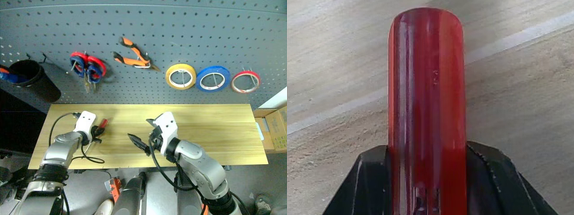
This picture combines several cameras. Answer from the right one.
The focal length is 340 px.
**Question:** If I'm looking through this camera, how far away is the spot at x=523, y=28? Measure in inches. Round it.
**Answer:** 5

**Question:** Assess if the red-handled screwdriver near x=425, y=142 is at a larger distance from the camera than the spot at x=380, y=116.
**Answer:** no

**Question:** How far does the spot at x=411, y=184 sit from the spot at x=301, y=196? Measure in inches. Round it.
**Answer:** 2

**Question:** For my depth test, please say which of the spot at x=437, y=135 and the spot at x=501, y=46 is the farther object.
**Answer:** spot at x=501, y=46

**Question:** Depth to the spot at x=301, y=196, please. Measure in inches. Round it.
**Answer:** 5

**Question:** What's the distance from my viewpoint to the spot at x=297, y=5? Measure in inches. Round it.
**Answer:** 5

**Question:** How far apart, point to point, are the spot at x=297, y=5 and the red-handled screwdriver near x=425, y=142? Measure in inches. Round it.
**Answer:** 3

